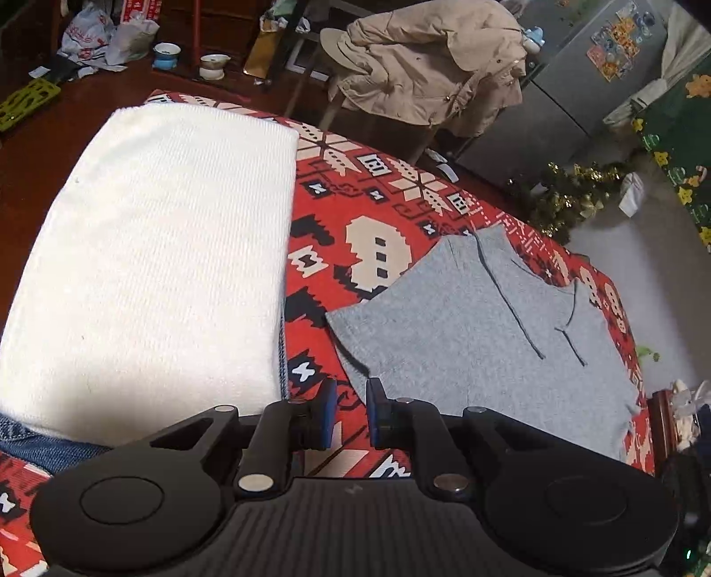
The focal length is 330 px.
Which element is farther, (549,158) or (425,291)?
(549,158)

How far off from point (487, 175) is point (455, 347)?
156.2 cm

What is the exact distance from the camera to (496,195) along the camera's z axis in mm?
1587

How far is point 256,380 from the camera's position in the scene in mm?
135

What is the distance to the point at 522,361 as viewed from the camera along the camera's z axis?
32.9cm

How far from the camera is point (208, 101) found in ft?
0.941

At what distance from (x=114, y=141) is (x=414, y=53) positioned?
33.56 inches

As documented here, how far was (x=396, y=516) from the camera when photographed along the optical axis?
2.05 inches

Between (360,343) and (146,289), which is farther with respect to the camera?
(360,343)

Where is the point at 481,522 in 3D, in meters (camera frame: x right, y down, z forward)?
(0.024, 0.040, 0.050)

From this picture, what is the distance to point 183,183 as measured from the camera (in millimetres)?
147

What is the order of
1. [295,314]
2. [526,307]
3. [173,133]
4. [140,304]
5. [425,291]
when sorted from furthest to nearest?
[526,307], [425,291], [295,314], [173,133], [140,304]

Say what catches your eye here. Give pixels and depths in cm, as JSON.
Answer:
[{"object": "stacked white towel", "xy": [155, 266], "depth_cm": 12.5}, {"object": "flat grey shirt", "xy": [479, 328], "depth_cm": 31.3}]

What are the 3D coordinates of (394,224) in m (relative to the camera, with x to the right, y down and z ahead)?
(0.040, -0.086, 0.325)

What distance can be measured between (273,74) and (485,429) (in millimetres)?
1517

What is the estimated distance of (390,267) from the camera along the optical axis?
29.7cm

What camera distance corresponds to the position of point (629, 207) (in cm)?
101.3

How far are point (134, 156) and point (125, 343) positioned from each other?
106mm
